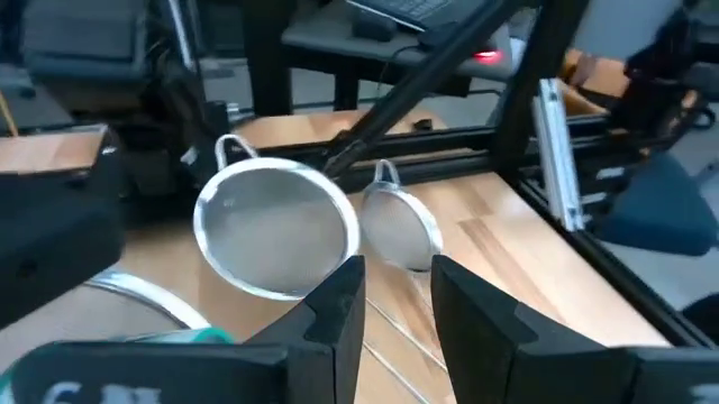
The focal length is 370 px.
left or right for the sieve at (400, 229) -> Right.
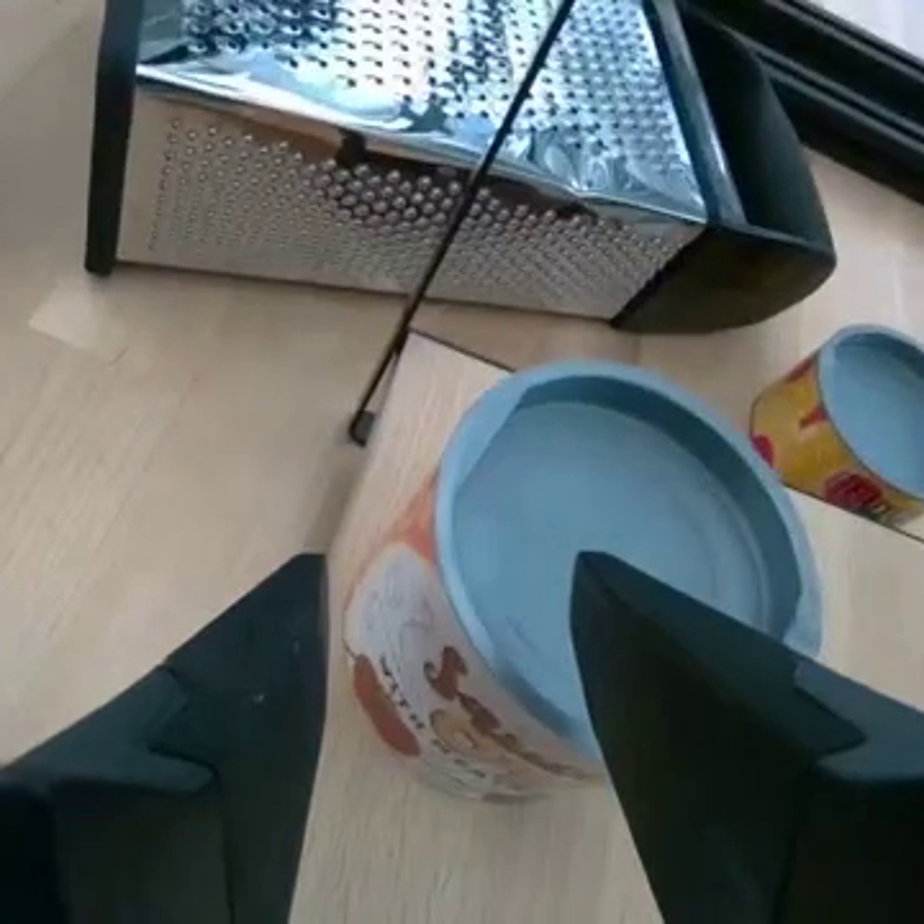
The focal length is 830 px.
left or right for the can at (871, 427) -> Right.
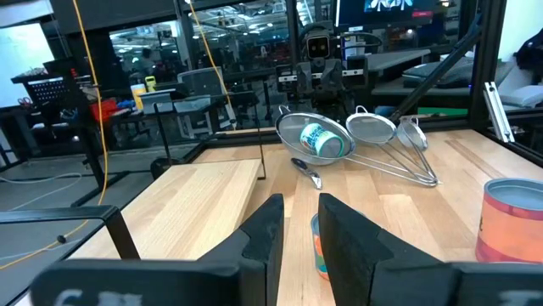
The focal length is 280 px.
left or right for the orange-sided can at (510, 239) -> Right.
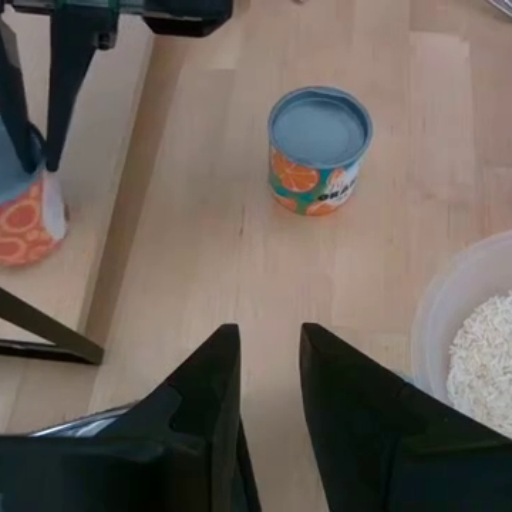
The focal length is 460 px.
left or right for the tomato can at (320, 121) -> Right.
